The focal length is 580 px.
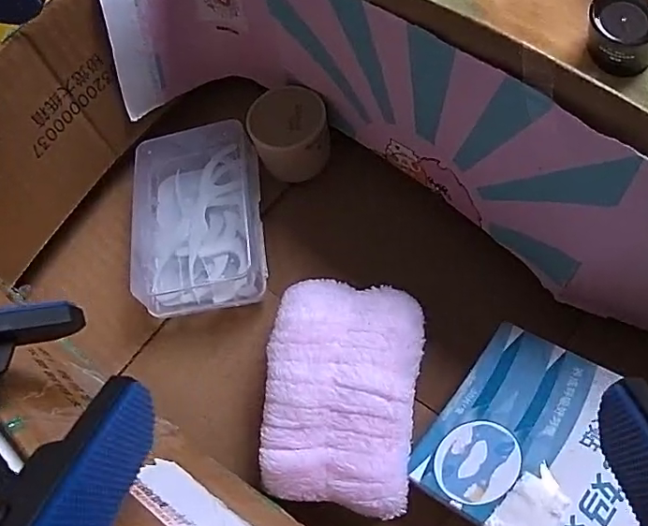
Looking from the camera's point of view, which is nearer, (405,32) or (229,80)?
(405,32)

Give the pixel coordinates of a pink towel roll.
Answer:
(341, 399)

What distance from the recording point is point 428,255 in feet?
0.707

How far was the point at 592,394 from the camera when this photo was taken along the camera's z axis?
6.72 inches

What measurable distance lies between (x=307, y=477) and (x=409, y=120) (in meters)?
0.121

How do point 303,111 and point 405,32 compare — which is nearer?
point 405,32

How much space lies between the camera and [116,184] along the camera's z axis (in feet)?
0.815

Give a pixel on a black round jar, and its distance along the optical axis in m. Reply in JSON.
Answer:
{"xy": [625, 29], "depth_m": 0.208}

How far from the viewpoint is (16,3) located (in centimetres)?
16.2

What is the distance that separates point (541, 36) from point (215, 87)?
0.506ft

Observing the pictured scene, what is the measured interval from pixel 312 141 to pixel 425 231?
56 millimetres

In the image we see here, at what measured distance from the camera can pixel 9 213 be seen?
214 millimetres

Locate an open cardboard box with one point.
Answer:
(522,141)

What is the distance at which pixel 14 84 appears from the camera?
0.195 metres

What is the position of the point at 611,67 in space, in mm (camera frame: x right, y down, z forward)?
(126, -85, 219)

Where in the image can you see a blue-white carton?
[545, 492]

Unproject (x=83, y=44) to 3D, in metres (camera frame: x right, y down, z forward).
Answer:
(-0.101, -0.088, 0.210)

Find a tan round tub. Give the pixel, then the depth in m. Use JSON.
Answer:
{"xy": [289, 132], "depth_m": 0.217}

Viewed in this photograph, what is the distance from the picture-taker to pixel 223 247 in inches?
8.50

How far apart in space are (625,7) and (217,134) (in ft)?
0.612

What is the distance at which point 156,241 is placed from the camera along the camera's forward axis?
22.2cm
